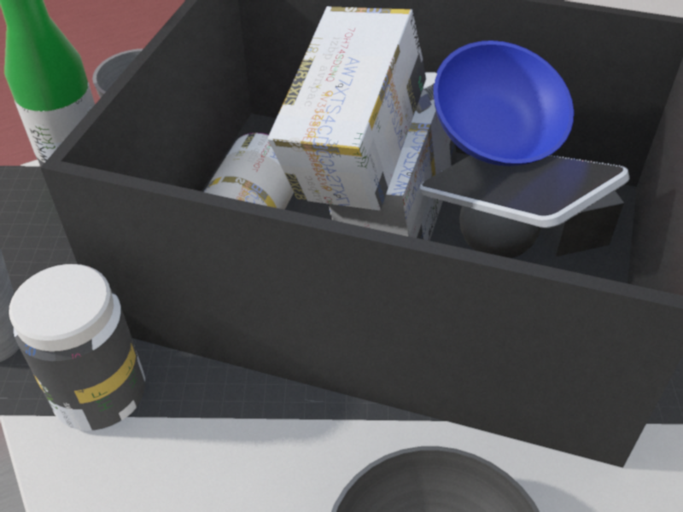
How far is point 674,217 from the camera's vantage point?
50.6cm

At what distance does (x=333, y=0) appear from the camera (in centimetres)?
68.3

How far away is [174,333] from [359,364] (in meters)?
0.147

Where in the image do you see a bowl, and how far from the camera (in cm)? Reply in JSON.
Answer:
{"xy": [502, 103], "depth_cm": 61.2}

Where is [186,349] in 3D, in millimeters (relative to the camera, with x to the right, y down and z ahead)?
(-119, 72, 605)

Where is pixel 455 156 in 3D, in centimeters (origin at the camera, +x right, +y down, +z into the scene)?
(10.6, -9.3, 73.3)

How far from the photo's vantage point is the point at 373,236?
0.454 meters

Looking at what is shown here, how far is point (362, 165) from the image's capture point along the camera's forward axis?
1.730 feet

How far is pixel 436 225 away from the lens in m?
0.695

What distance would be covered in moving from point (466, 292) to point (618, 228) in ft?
0.951

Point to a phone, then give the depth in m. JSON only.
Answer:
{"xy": [527, 188], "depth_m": 0.539}

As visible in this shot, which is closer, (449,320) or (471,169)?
(449,320)

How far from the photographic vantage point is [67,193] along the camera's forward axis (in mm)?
509

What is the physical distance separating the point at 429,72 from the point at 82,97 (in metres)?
0.299

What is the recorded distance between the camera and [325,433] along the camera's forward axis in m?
0.560

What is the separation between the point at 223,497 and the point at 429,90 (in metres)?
0.346

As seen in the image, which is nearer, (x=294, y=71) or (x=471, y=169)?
(x=471, y=169)

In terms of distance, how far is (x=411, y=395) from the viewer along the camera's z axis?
55.5 centimetres

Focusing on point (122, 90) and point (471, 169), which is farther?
point (471, 169)
